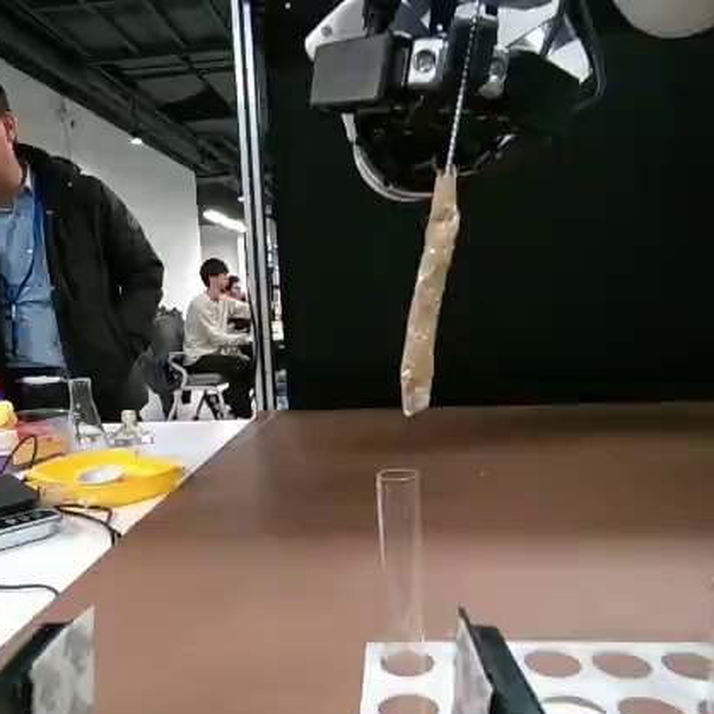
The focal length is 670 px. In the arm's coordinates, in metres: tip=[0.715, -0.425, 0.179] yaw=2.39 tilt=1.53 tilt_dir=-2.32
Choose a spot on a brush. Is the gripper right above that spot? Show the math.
Brush: at (431, 292)
Where the gripper would land: below the image
Error right in the image: about 0.071 m
Error up in the image: about 0.189 m
Image right, in the arm's axes = (cos(yaw), sin(yaw)) = (cos(2.39), sin(2.39)) = (-0.731, 0.683)
Image up, in the arm's axes = (-sin(yaw), cos(yaw)) = (-0.683, -0.731)
Move = error right * image right + error up * image up = 0.071 * (-0.731, 0.683) + 0.189 * (-0.683, -0.731) = (-0.181, -0.090) m
Target = tip + move = (0.715, -0.425) + (-0.181, -0.090) = (0.534, -0.515) m
Length of the move = sqrt((-0.181)^2 + (-0.090)^2) = 0.202 m
Lined up (within 0.02 m)? 0.202 >= 0.02, so no
